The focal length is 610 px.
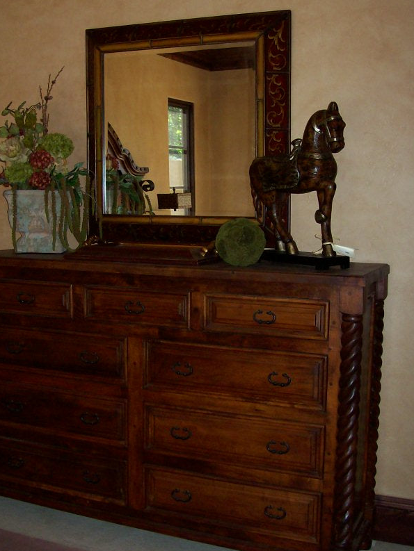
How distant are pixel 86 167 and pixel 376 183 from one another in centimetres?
136

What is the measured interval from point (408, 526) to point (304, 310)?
1117mm

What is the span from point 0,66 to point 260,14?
141cm

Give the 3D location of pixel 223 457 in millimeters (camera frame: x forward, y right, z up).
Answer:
(2276, 59, -670)

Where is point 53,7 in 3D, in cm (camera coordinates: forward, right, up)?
(297, -75, 131)

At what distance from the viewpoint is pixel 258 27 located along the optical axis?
8.39 feet

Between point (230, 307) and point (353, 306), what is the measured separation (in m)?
0.44

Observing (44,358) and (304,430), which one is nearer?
(304,430)

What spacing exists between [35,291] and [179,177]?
0.79 m

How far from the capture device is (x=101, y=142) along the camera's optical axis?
9.49 feet

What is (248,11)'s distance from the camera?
258 cm

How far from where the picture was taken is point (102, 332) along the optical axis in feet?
7.94

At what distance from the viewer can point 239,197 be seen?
8.73 ft

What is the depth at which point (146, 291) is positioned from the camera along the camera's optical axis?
2.32 metres

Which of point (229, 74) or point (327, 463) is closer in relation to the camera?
point (327, 463)

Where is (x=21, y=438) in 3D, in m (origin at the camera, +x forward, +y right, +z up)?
(2.64, -0.79, -0.69)

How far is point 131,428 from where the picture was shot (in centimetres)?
241

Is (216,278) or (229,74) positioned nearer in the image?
(216,278)

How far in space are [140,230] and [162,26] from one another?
0.92 metres

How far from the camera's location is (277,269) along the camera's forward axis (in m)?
2.16

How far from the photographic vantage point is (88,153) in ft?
9.59
